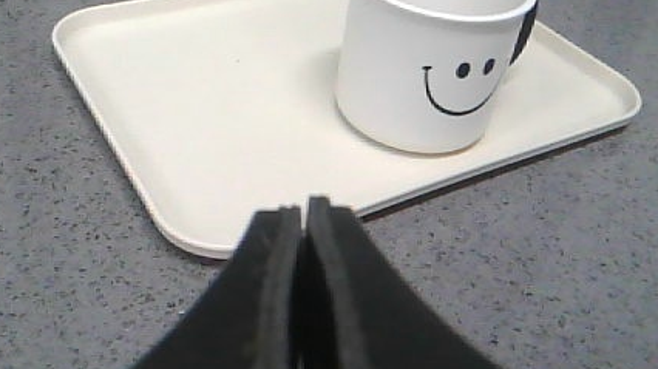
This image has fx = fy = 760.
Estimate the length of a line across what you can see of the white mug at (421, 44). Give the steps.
Real span: about 8.7 cm
Opposite edges: (343, 36), (516, 55)
Apparent span = sqrt((516 - 343)^2 + (55 - 36)^2) = 174 px
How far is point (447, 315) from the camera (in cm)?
31.3
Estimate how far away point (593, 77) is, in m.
0.478
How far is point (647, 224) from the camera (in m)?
0.374
